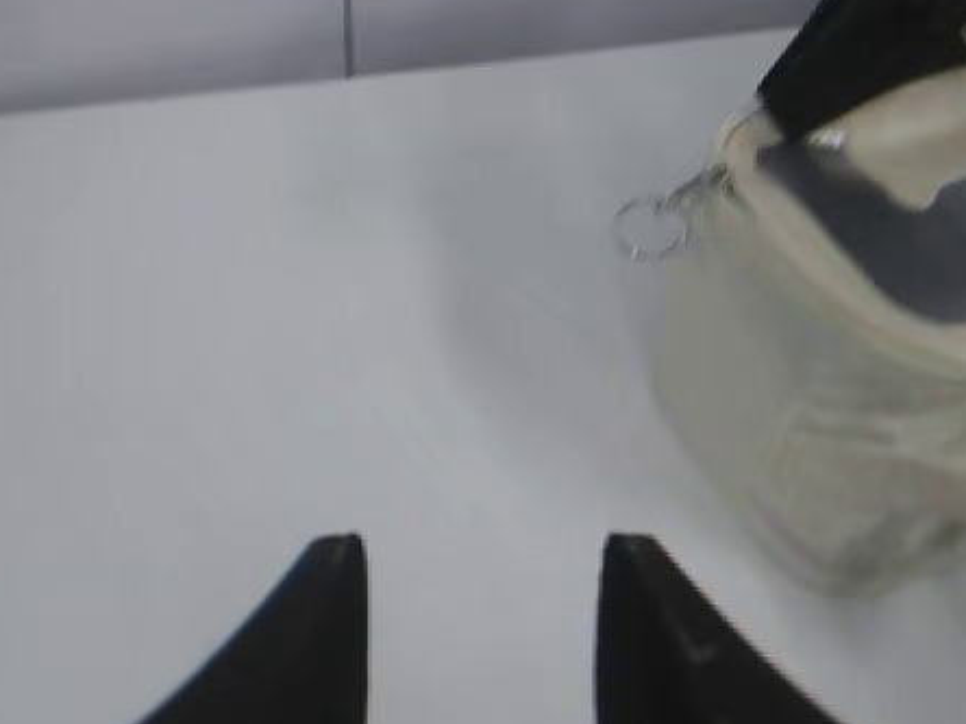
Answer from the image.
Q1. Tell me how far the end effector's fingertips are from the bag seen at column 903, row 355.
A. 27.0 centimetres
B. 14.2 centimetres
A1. A

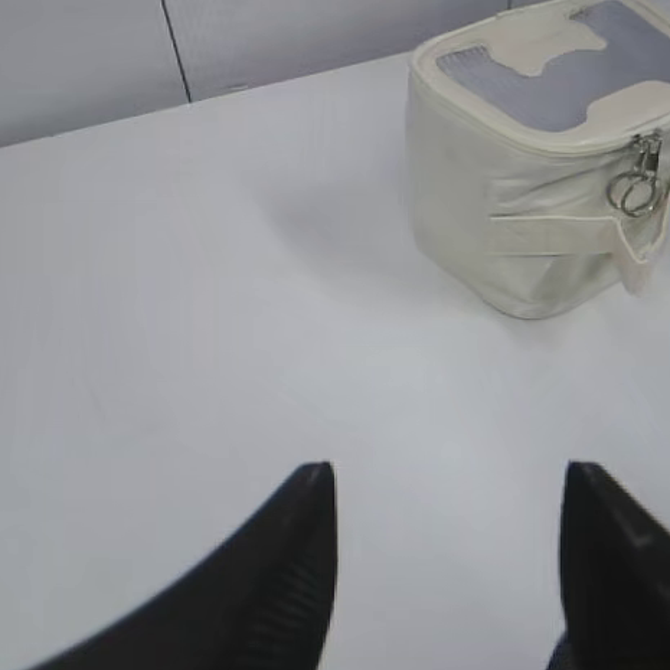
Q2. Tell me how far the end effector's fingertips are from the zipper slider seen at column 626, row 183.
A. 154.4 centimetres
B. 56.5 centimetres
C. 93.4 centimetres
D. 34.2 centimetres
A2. D

